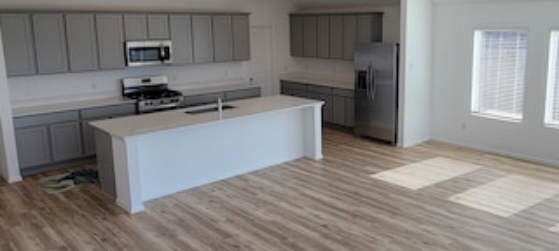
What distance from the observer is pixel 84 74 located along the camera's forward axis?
7339 mm

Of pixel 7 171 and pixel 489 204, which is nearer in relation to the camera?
pixel 489 204

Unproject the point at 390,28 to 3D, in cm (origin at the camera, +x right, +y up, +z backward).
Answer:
(187, 162, -770)

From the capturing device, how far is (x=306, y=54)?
29.8ft

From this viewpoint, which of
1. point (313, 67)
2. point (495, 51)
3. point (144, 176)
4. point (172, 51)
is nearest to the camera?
point (144, 176)

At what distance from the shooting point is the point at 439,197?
514 cm

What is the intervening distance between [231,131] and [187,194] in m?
0.93

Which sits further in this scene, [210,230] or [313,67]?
[313,67]

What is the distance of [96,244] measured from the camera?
4.55 meters

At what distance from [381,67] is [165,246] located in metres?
4.33

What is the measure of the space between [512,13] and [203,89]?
5020 millimetres

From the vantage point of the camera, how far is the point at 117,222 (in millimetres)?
5011

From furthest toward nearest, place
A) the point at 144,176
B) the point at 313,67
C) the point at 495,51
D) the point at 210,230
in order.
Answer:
the point at 313,67 > the point at 495,51 > the point at 144,176 > the point at 210,230

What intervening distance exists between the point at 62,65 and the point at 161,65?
142 centimetres

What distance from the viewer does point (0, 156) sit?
648 centimetres

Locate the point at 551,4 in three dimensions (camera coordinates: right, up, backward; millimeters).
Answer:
(3529, 1569, -5666)

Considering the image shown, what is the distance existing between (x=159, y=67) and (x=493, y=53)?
5189 mm

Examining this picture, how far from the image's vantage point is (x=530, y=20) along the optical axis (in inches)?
234

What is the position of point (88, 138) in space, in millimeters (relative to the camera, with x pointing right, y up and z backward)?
(-2524, -156, -6948)

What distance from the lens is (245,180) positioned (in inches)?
239

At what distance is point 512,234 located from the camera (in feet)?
13.7

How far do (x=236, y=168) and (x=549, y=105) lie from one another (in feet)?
14.0

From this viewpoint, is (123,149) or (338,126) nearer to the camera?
(123,149)
